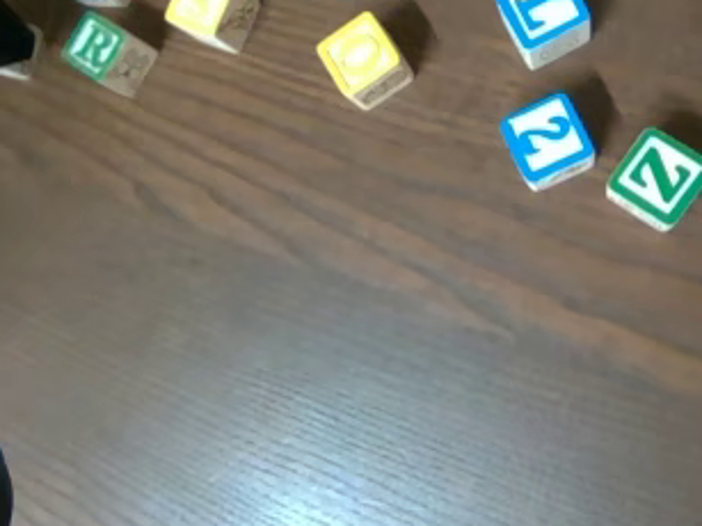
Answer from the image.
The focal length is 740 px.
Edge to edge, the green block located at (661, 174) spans 3 cm.
